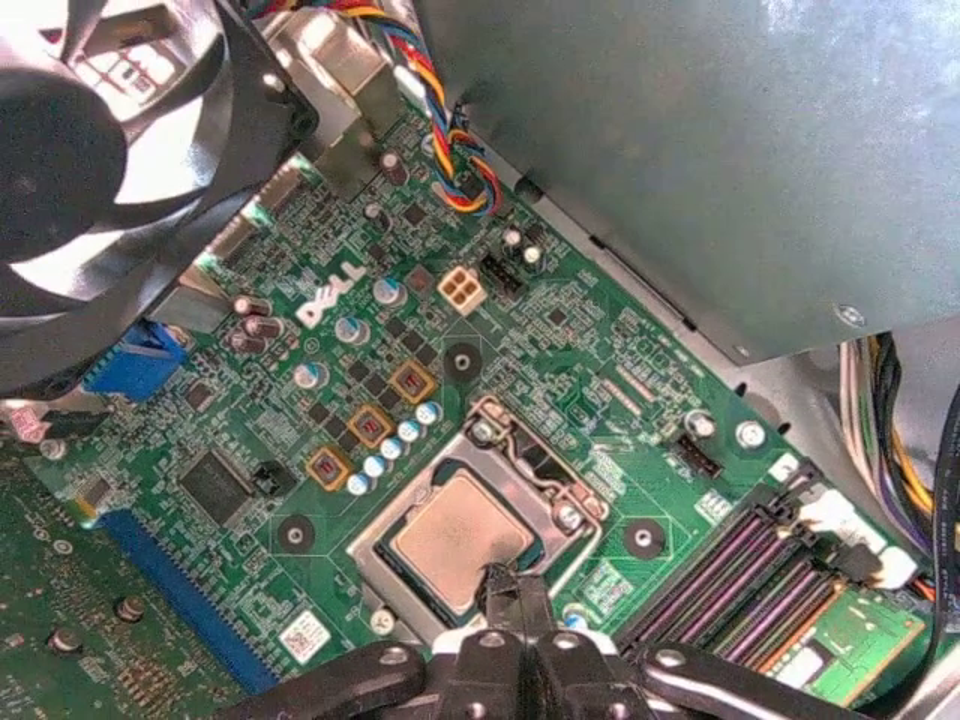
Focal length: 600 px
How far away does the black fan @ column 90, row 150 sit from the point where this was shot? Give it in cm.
10.3 cm, roughly.
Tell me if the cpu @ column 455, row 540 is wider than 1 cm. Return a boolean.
true
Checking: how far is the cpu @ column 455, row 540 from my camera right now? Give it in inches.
It's about 7.0 in away.
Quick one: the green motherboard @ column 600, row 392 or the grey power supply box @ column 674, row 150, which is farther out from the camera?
The green motherboard, I'd say.
